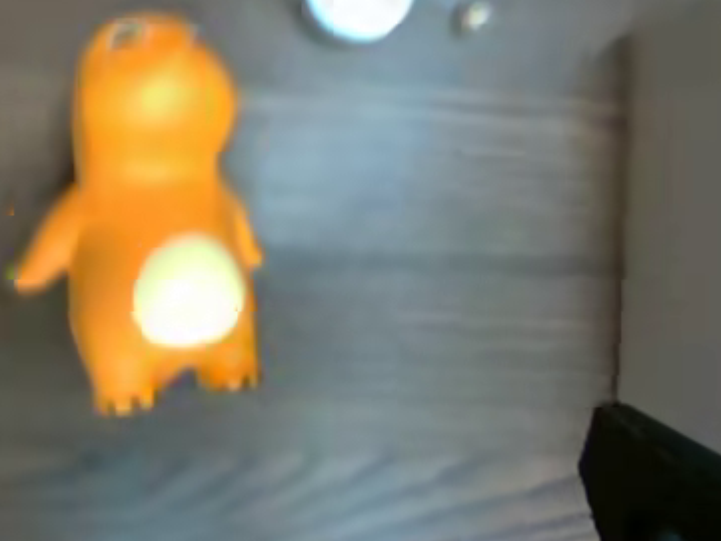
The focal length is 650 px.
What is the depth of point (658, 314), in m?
0.268
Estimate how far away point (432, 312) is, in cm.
29.0
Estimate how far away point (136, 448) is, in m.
0.281
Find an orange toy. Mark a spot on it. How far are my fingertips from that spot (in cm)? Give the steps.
Where the fingertips would meet: pixel (267, 422), depth ≈ 9.5 cm
Orange toy: pixel (154, 212), depth ≈ 21.6 cm
Forward = object depth - fingertip depth = 21.6 - 9.5 = 12.1 cm
Right of the fingertips ≈ -3.9 cm
Down from the fingertips ≈ -2.7 cm
Total distance = √(forward² + right² + down²) = √(12.1² + (-3.9)² + (-2.7)²) = 13.0 cm
